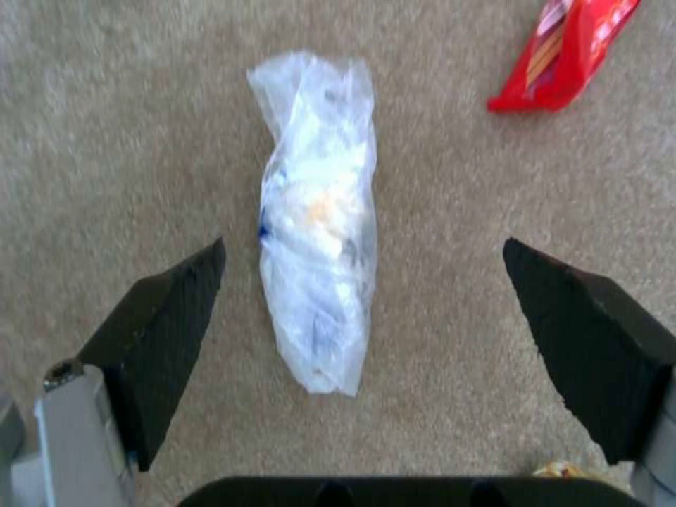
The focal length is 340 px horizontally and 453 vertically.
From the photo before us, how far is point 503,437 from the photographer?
0.26 m

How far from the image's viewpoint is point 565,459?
0.26m

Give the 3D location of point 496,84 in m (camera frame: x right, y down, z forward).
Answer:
(0.136, -0.109, 0.291)

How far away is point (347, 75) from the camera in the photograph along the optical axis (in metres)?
0.22

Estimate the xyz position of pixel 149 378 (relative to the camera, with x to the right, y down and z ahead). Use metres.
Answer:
(-0.043, 0.022, 0.079)

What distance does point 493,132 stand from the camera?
28.6cm

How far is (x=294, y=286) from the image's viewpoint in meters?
0.21

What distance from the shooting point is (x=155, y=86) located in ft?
0.88

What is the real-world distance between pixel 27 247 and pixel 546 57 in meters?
0.40

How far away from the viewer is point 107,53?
0.27 metres

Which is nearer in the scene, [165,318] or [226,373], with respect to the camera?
[165,318]

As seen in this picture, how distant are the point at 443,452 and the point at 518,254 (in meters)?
0.18

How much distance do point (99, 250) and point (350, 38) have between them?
231 millimetres

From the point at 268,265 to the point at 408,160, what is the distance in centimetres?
13.6

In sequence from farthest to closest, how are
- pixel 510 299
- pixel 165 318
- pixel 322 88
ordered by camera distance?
pixel 510 299 > pixel 322 88 > pixel 165 318

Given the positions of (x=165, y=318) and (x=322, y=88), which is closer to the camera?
(x=165, y=318)

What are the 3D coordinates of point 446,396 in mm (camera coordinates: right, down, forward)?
(82, 80, 256)

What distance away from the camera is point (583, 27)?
256mm

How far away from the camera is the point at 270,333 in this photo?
0.827ft

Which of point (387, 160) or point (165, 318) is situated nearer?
point (165, 318)

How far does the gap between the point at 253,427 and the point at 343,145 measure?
15.9 centimetres

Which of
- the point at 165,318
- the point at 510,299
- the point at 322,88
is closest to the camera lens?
the point at 165,318

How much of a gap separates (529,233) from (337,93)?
7.08 inches
